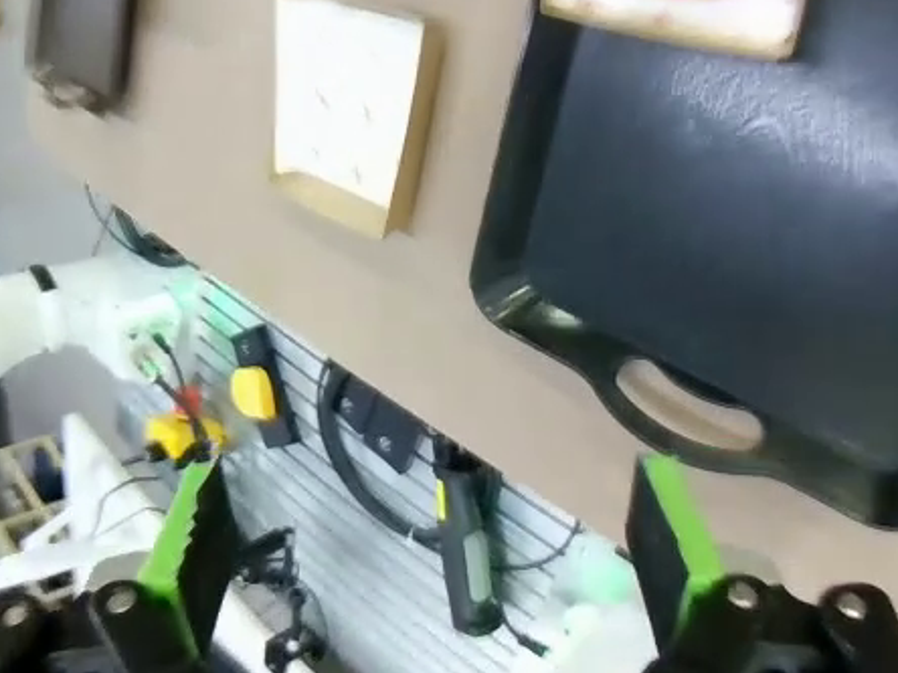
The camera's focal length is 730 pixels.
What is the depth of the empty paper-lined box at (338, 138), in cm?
50.8
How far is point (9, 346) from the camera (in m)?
0.82
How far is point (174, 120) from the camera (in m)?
0.67
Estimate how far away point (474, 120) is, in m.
0.44
